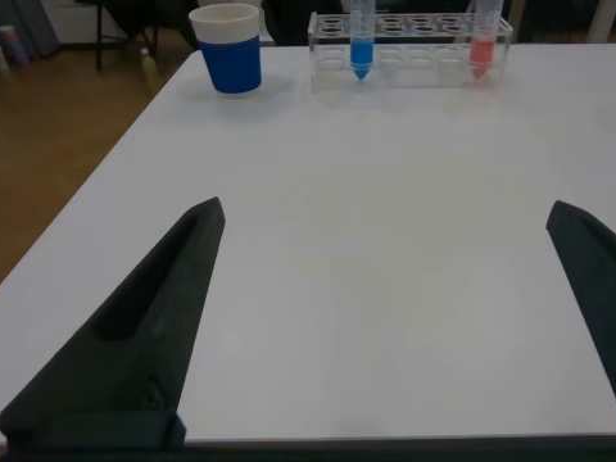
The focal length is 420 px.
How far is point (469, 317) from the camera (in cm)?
26.2
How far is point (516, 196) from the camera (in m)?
0.35
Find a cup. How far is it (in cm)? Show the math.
Pixel: (225, 23)
Opposite edges: (200, 49), (258, 48)
Span in the image = √((258 - 200)² + (49 - 48)²) = 58 px
Physical span ≈ 6.4 cm
Depth = focal length × physical span / span in the image = 420 × 6.4 / 58 = 46.3 cm
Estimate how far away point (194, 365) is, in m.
0.24
